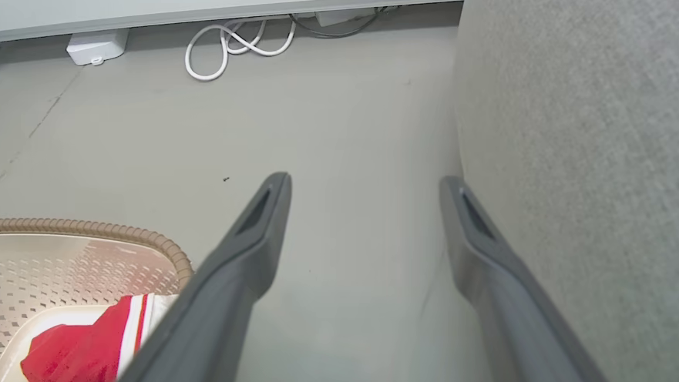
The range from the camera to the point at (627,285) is 0.105 m.
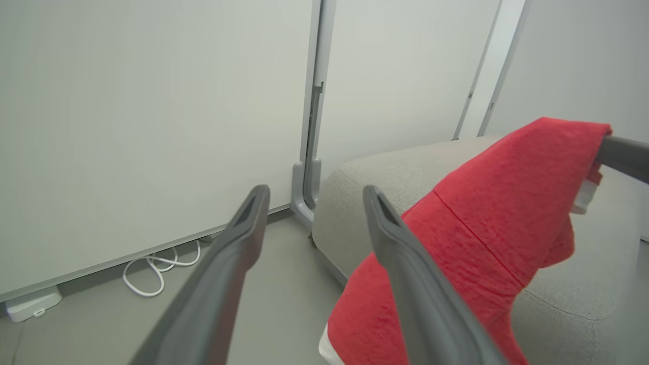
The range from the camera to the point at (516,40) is 1.105 m.
